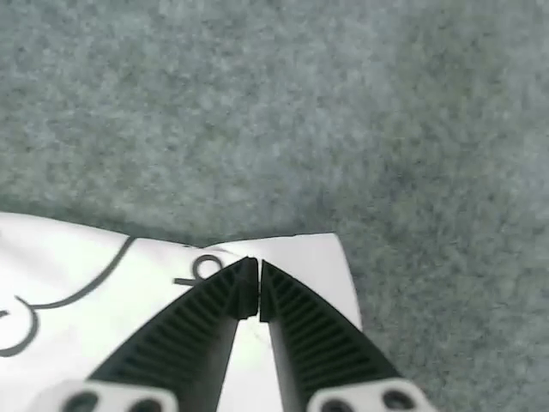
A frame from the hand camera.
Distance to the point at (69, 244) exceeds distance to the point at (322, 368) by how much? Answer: 6.7 cm.
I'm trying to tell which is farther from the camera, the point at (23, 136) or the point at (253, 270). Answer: The point at (23, 136).
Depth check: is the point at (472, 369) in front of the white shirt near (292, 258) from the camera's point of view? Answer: No.
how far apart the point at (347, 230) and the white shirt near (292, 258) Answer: 3.4 cm.
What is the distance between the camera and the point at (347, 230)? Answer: 17.4 cm.
